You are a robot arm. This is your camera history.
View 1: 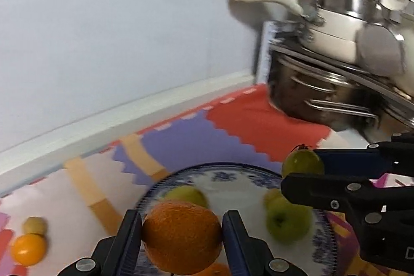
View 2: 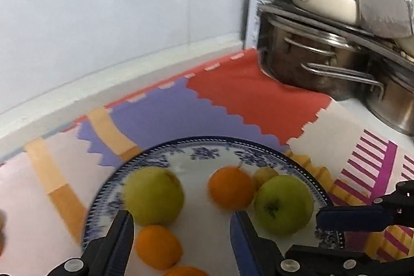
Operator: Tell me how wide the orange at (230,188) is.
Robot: approx. 40 millimetres
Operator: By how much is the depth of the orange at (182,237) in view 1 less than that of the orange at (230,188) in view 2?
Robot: 97 millimetres
